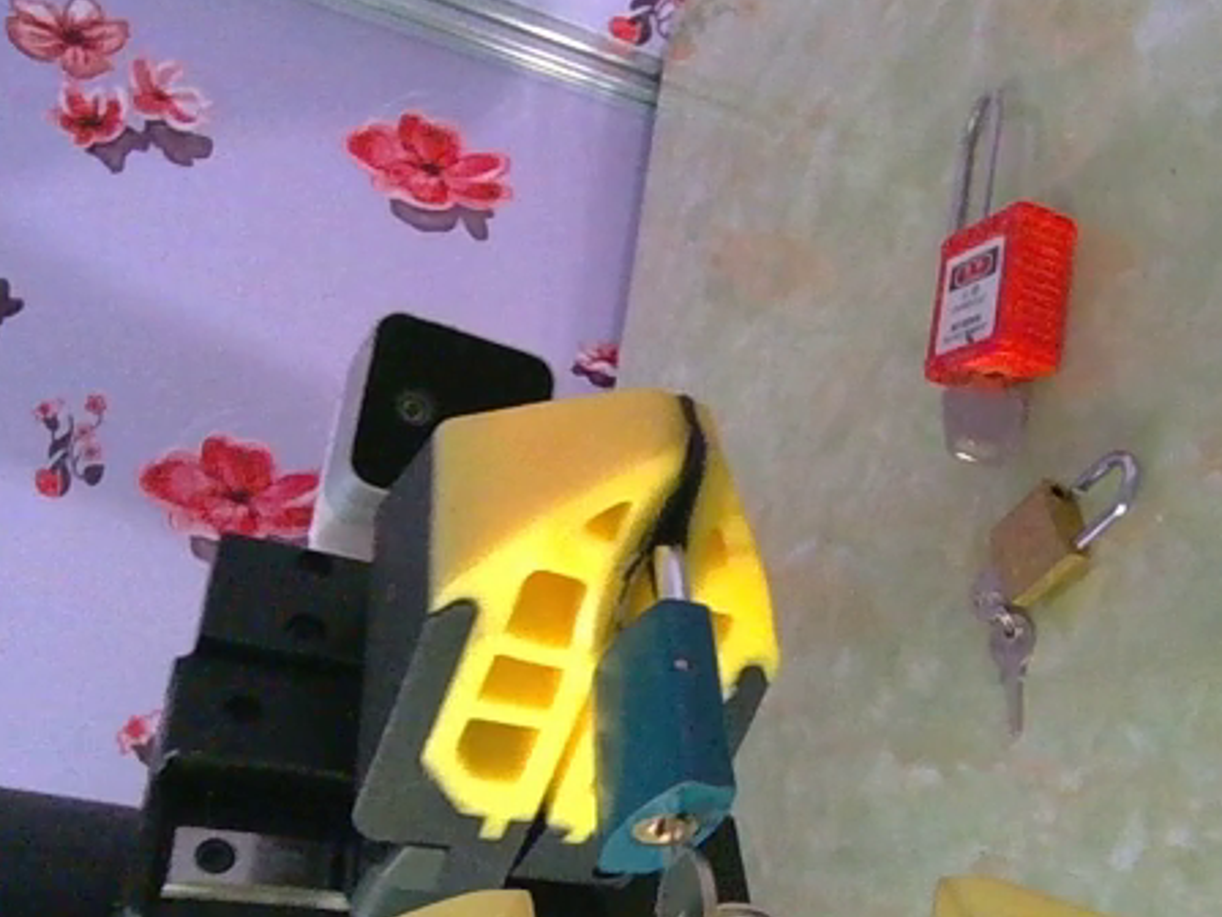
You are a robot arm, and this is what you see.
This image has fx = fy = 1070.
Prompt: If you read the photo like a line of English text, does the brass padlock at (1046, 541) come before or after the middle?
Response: After

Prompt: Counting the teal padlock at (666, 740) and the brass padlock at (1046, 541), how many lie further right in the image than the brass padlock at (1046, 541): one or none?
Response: None

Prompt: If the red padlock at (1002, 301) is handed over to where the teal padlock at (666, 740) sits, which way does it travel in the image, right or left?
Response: Left

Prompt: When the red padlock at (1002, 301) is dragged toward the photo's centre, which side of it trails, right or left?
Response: Right

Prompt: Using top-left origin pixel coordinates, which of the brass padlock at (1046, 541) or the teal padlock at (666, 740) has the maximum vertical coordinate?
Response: The teal padlock

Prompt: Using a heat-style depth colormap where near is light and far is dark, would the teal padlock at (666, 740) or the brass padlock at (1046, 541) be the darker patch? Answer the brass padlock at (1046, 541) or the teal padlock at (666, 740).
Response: The brass padlock

